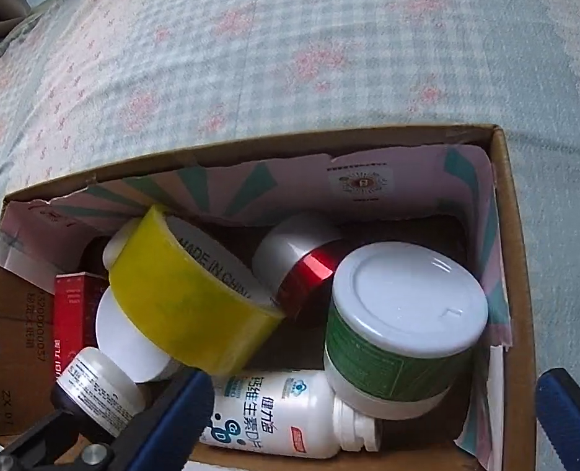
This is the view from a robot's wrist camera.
Question: Is point [485, 134] set back farther from the camera than point [155, 202]?
Answer: Nope.

Question: What's the depth of point [96, 149] in this frame?
Answer: I'd estimate 13.1in.

Question: Is point [472, 232] nearer than 10in to the camera or not?
Answer: Yep.

Question: camera distance: point [451, 306] less than point [347, 5]?
Answer: Yep.

Question: I want to know how far point [91, 405] is from the camera.
Answer: 7.1in, roughly.

Question: Point [472, 232] and point [155, 202]: distance?
Answer: Approximately 7.0in.

Question: How far apart are point [91, 405] and point [347, 5] in real space, point to point?
Answer: ~13.7in

